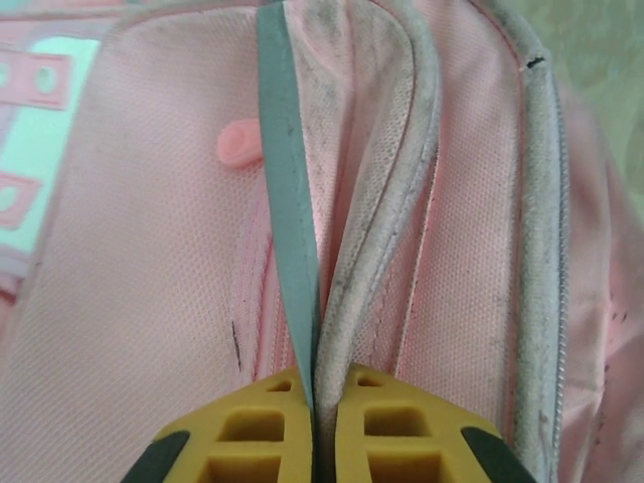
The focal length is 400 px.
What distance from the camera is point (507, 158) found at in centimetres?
10.2

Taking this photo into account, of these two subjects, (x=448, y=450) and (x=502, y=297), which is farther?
(x=502, y=297)

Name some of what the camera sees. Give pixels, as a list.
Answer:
- teal strip (286, 201)

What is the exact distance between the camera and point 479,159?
10.5 centimetres

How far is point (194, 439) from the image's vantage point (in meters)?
0.06

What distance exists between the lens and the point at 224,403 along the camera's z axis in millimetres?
73

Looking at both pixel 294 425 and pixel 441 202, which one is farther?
pixel 441 202

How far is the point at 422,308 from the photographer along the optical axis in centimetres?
10.0

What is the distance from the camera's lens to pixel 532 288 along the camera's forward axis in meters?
0.09

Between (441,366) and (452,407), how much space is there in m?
0.02

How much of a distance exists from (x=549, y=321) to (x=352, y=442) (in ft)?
0.18

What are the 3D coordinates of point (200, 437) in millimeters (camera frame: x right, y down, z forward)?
(-19, 31, 63)

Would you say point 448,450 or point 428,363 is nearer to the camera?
point 448,450

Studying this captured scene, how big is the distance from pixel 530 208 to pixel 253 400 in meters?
0.08

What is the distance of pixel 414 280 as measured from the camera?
0.10m

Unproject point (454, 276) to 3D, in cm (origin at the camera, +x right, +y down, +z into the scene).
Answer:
(3.4, 0.9, 9.8)

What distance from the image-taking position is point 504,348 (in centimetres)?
8.8

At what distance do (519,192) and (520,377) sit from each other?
0.04 metres
